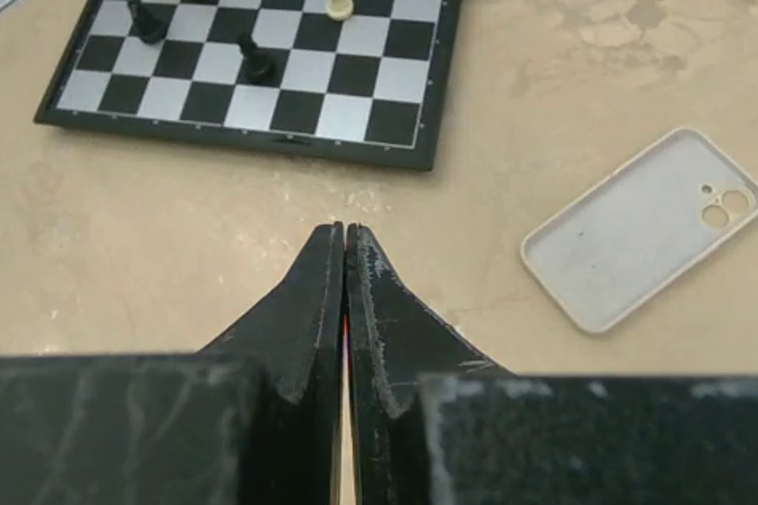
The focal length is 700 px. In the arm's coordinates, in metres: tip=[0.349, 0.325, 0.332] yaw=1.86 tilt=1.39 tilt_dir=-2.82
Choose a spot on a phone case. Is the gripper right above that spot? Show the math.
Phone case: at (670, 206)
Spot straight below the gripper: (427, 482)
Error right in the picture: about 0.169 m
Error up in the picture: about 0.158 m
Picture right, in the arm's axes = (cos(yaw), sin(yaw)) = (cos(1.86), sin(1.86)) = (-0.285, 0.958)
Picture up, in the arm's axes = (-sin(yaw), cos(yaw)) = (-0.958, -0.285)
Move = error right * picture right + error up * picture up = 0.169 * (-0.285, 0.958) + 0.158 * (-0.958, -0.285) = (-0.200, 0.117) m
Goal = tip + move = (0.349, 0.325) + (-0.200, 0.117) = (0.149, 0.442) m
Distance to move = sqrt((-0.200)^2 + 0.117^2) = 0.232 m
Lined up (within 0.02 m)? 0.232 >= 0.02, so no
